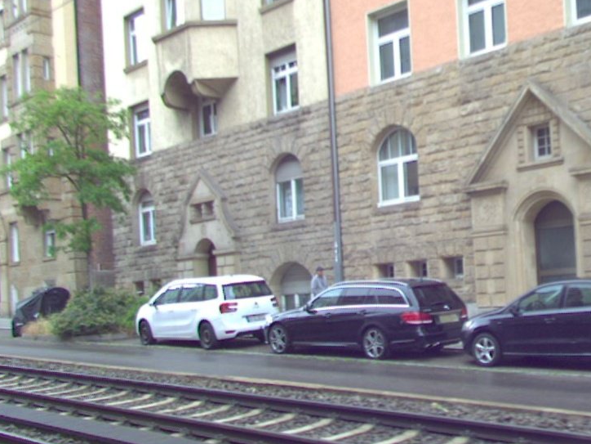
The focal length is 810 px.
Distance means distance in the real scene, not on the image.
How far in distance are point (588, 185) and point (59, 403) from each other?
1122 centimetres

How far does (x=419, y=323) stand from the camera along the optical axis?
1479 cm

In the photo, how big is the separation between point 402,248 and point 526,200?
4.08 m

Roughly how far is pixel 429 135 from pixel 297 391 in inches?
439

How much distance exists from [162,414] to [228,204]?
18199mm

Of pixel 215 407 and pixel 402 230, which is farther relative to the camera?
pixel 402 230

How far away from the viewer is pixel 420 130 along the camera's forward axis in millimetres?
20695

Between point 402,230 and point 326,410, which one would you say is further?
point 402,230

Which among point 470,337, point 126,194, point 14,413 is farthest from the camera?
point 126,194

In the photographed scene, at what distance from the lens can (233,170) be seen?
27.1 meters

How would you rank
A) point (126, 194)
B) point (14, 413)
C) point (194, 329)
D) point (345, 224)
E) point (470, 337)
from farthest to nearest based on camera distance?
1. point (126, 194)
2. point (345, 224)
3. point (194, 329)
4. point (470, 337)
5. point (14, 413)

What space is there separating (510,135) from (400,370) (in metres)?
7.44

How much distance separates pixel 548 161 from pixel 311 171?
27.1ft

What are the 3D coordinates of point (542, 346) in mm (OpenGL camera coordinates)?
(3964, -1936, -12616)

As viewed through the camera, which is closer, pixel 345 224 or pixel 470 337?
pixel 470 337

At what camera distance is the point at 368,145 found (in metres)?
22.3

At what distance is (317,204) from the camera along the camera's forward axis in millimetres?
23957

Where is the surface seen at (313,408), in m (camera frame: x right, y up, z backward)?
(0.22, -2.12, -9.53)

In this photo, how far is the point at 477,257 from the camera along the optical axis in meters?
19.0

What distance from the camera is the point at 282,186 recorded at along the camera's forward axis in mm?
26097

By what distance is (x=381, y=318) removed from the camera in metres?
15.1

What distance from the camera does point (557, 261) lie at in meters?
18.2

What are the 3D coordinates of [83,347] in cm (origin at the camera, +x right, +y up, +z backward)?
(-544, -324, -2252)
